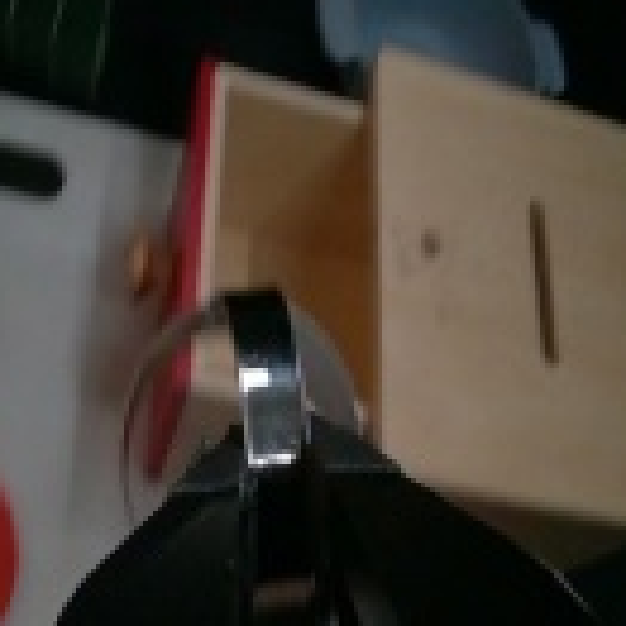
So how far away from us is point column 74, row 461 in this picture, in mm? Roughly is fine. 339 mm
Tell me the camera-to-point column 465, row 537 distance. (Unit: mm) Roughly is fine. 95 mm
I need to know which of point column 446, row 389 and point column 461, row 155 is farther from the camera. point column 461, row 155
